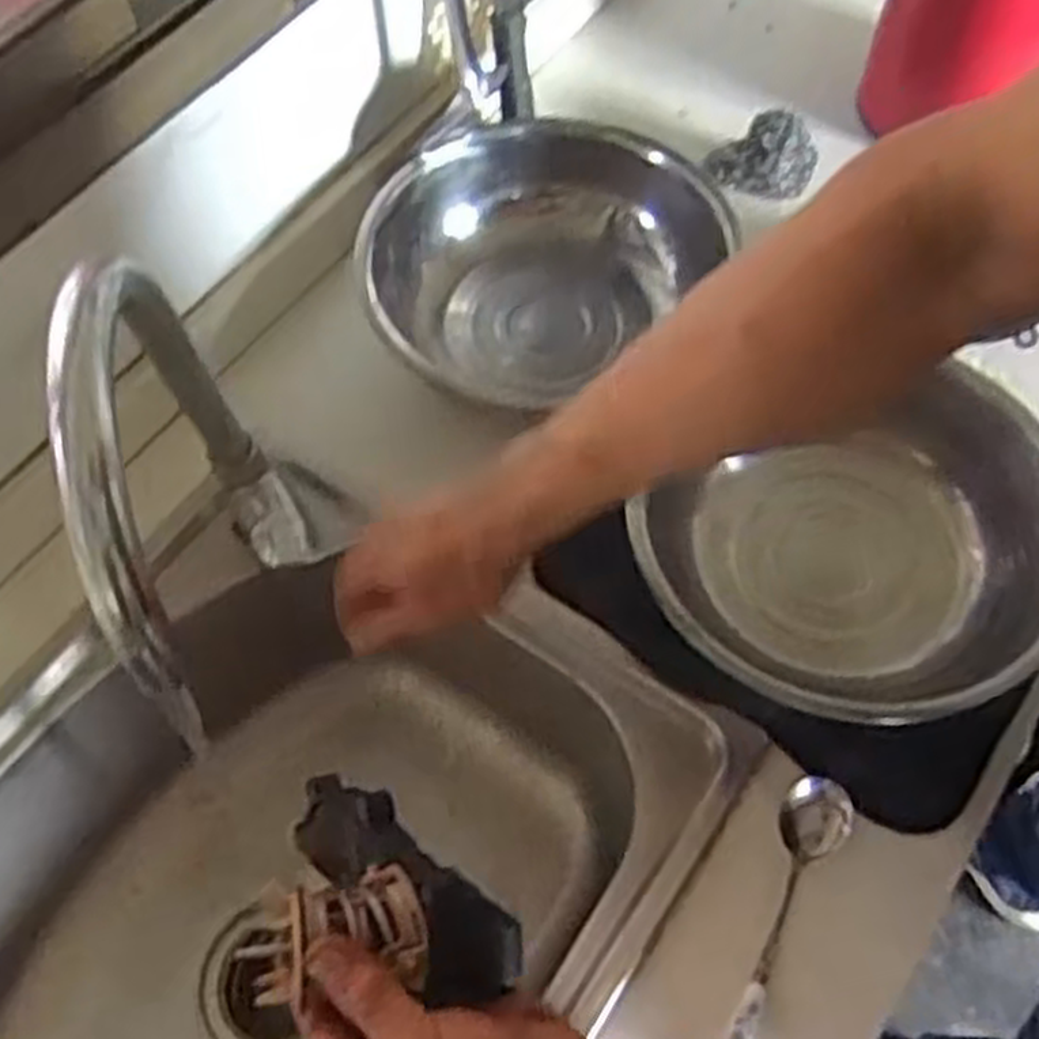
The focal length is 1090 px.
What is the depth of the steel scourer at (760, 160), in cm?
86.0
